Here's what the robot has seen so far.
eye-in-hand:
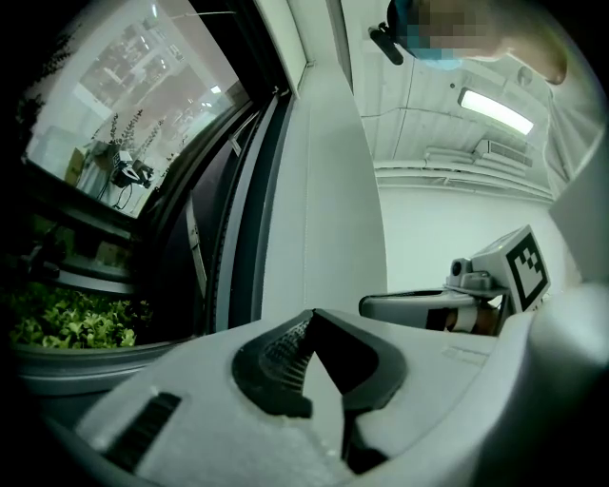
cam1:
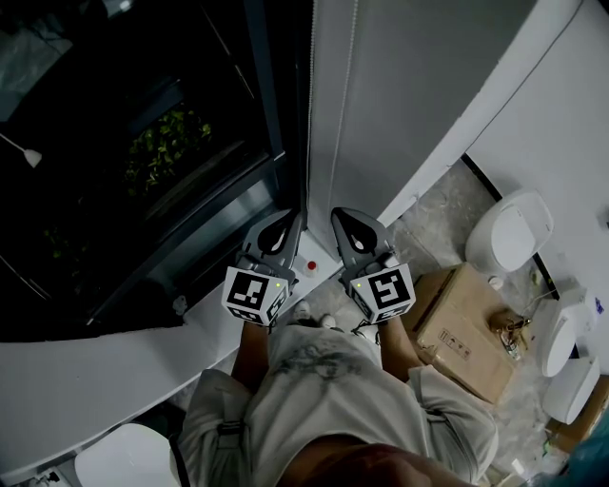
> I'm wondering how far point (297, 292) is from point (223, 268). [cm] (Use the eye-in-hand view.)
13.6
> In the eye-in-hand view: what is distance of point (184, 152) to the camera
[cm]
34.1
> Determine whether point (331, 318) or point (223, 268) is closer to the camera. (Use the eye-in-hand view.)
point (331, 318)
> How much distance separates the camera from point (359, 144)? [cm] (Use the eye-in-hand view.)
30.5
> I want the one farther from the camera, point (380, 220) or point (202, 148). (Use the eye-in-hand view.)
point (202, 148)
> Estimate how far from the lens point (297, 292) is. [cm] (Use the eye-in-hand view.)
25.4
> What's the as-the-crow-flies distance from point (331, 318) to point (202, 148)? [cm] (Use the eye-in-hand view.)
54.4
